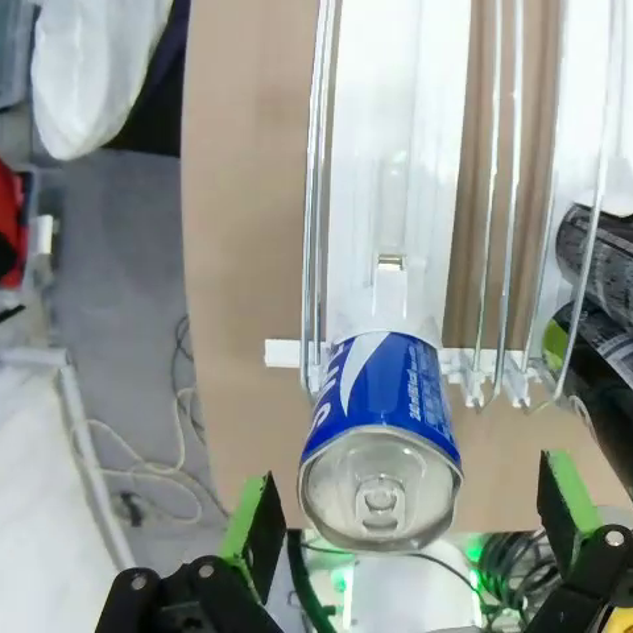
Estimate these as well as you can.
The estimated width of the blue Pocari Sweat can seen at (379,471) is 0.04 m.
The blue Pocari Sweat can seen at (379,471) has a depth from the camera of 0.14 m.
